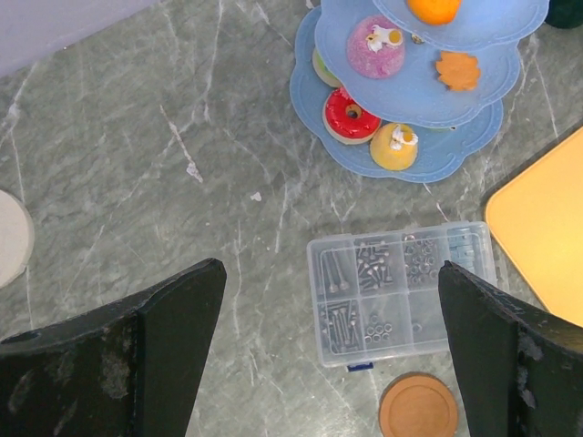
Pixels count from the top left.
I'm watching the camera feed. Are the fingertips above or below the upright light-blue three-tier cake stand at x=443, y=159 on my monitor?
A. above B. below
B.

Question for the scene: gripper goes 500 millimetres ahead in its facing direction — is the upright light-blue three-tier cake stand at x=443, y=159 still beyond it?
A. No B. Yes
A.

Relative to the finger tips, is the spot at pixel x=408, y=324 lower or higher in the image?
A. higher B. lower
B.

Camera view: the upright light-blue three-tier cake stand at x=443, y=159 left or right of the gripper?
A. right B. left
A.

